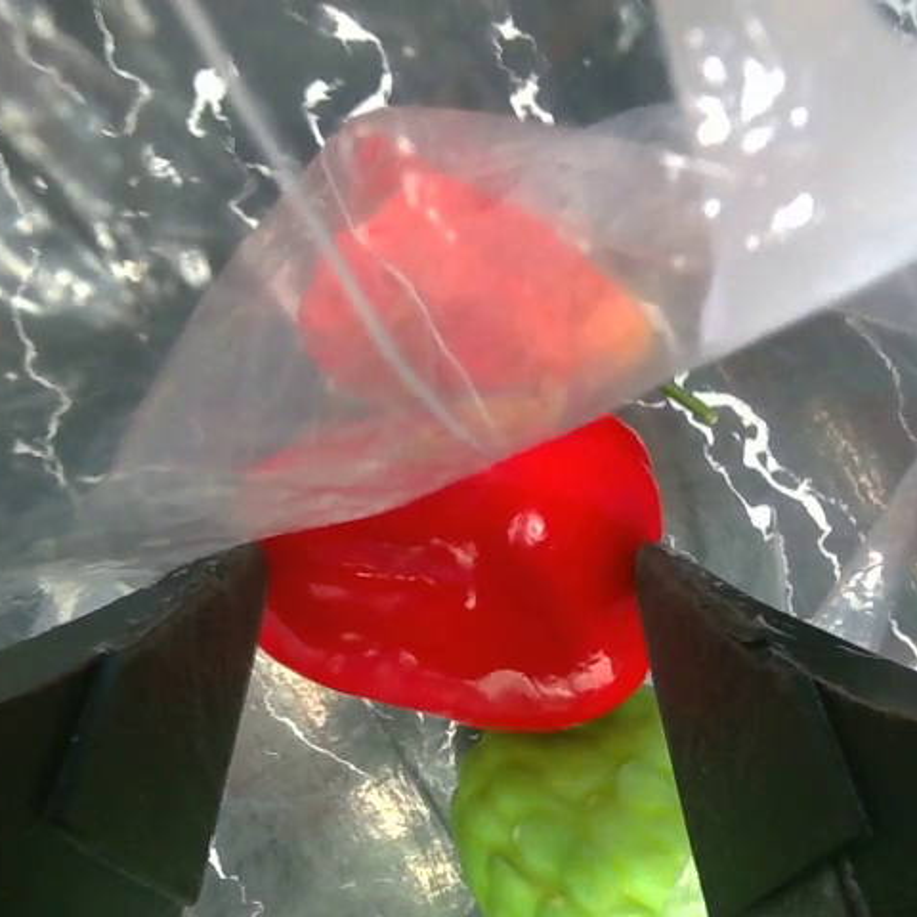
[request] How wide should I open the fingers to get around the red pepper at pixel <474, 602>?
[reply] 7.0 cm
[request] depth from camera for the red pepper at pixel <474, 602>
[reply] 14.2 cm
